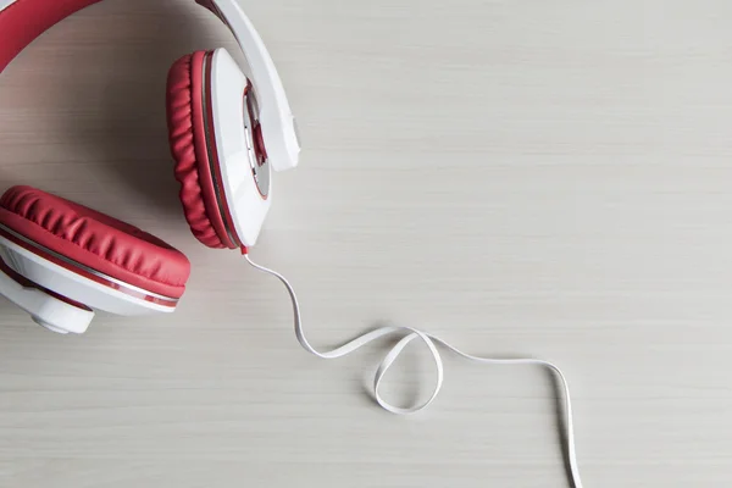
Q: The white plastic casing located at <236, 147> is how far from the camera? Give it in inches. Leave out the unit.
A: 17.3
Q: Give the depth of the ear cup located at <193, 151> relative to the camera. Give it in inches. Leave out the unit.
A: 17.2
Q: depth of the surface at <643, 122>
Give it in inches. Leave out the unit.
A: 20.3
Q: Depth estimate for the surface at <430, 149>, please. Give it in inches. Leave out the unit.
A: 20.0
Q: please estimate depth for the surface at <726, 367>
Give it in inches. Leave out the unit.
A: 20.0
